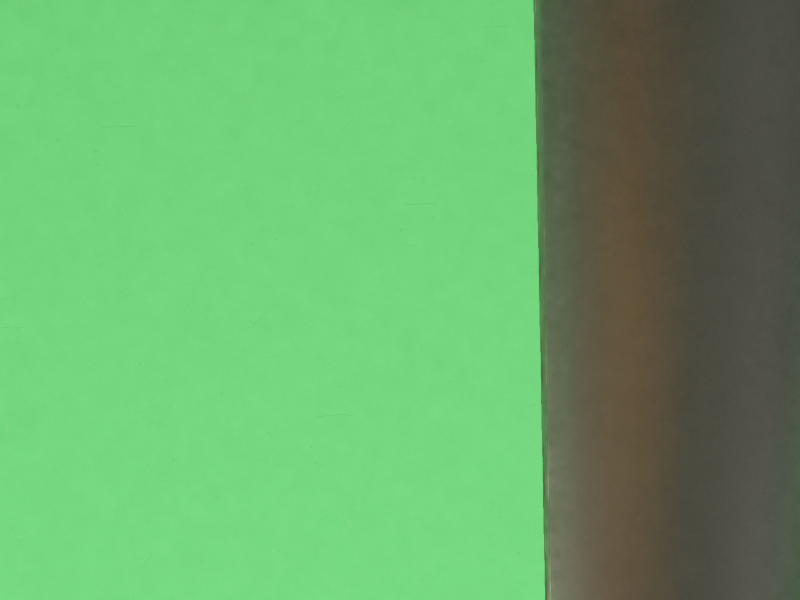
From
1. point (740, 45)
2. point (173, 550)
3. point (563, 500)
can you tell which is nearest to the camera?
point (740, 45)

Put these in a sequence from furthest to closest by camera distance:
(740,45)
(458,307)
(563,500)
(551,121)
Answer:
(458,307), (563,500), (551,121), (740,45)

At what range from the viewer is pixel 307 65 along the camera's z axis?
8.785ft

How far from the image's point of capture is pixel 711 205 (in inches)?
24.72

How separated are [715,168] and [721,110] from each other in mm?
17

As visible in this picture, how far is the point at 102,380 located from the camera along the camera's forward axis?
2.318 meters

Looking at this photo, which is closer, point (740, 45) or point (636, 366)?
point (740, 45)

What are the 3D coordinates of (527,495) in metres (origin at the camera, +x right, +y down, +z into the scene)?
(0.109, 0.167, 2.273)

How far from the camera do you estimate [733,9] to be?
1.944 ft

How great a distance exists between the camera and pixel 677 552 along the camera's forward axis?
0.705m

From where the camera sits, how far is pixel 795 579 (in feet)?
2.400

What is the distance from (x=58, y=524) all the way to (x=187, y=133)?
52.5 cm

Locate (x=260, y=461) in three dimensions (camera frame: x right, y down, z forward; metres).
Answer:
(-0.119, 0.137, 2.267)

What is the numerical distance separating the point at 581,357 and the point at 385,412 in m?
1.655

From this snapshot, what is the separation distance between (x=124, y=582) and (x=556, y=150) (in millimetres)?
1552

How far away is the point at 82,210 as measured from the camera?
247.9cm

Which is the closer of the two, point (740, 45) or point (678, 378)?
point (740, 45)

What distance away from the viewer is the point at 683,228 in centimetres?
63.4

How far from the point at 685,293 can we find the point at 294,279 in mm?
1802

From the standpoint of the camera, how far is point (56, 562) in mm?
2159

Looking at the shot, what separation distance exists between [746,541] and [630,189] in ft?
0.404

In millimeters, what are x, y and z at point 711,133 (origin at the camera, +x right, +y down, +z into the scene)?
(72, -38, 614)
